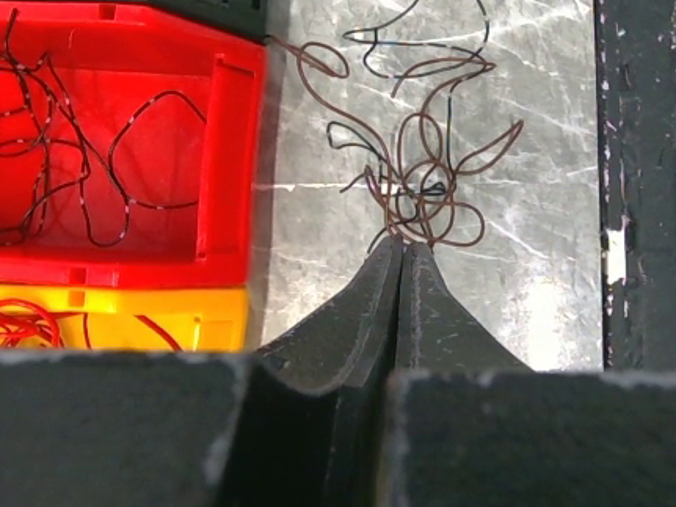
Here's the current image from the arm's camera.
Q1. If this photo were flipped top-to-bottom, on which side would the red plastic bin @ [116, 55] appear, left or right?
A1. left

Q2. Say someone nudges the yellow plastic bin @ [27, 303] straight toward the middle of the picture. Would it slide left or right?
A2. right

